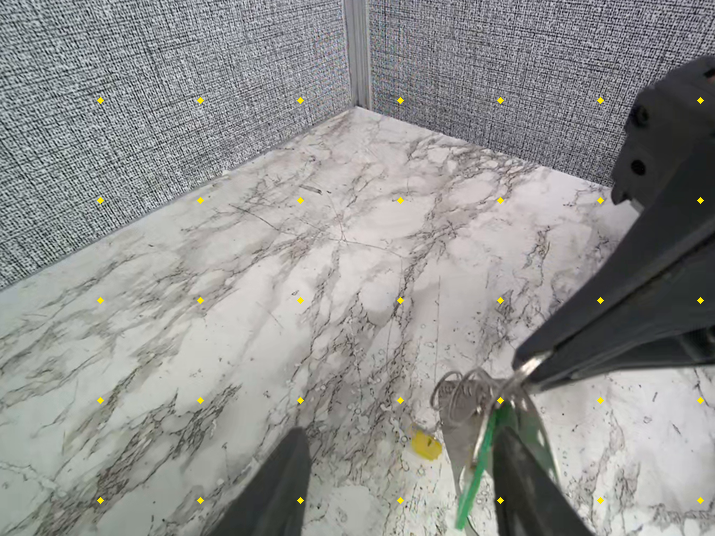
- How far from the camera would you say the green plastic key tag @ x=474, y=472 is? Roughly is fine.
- 3 inches.
